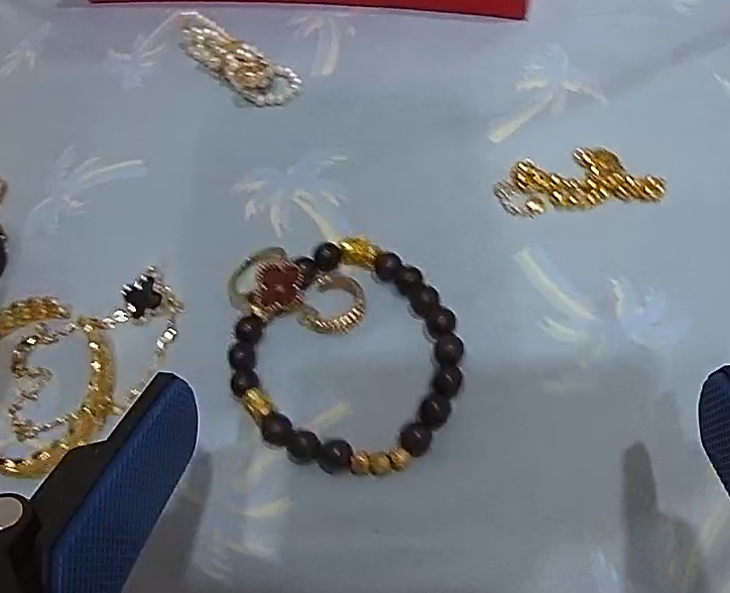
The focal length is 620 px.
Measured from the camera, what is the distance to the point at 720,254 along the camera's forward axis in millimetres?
162

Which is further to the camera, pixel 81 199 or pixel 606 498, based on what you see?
pixel 81 199

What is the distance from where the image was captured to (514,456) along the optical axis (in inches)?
5.64

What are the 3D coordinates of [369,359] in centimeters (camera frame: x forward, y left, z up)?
(16.3, -0.1, -1.6)

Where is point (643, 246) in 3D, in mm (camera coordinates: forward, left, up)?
(168, -80, 13)

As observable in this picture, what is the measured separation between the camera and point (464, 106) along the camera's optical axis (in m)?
0.207

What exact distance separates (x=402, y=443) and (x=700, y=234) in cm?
10.6

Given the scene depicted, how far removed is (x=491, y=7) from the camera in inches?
8.90

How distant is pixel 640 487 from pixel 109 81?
25.3 cm

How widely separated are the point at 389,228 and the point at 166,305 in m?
0.071

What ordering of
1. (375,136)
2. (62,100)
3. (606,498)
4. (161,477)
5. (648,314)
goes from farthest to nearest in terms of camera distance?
(62,100) → (375,136) → (648,314) → (606,498) → (161,477)

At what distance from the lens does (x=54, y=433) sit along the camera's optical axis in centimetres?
16.2

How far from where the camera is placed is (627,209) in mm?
175

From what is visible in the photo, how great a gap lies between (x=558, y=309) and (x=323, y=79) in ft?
0.416

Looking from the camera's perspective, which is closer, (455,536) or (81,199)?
(455,536)

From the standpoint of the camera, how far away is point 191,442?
0.118 meters

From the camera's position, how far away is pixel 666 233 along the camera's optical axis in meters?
0.169
